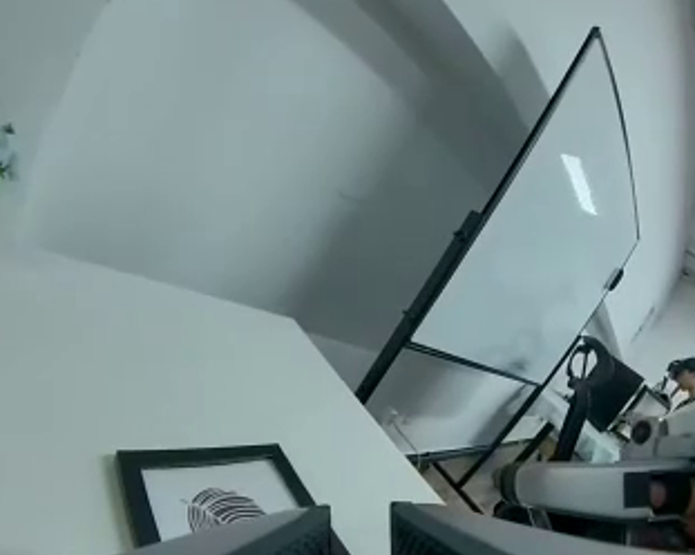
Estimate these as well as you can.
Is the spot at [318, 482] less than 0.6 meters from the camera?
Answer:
yes
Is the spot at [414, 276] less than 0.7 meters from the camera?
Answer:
no
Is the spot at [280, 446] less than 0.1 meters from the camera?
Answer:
no
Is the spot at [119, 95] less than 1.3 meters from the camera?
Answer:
yes
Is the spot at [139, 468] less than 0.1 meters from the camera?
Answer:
no
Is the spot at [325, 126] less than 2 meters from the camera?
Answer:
yes
